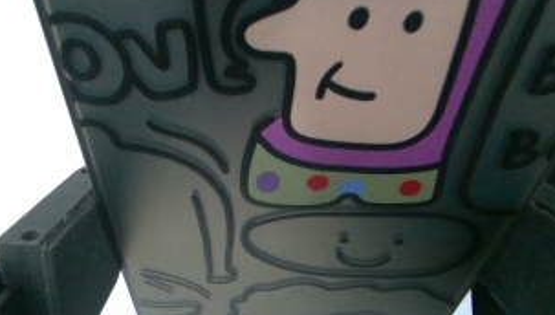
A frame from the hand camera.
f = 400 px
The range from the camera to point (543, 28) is 5 cm.
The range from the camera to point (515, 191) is 7 cm.
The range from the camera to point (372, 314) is 9 cm.
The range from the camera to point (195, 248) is 8 cm.
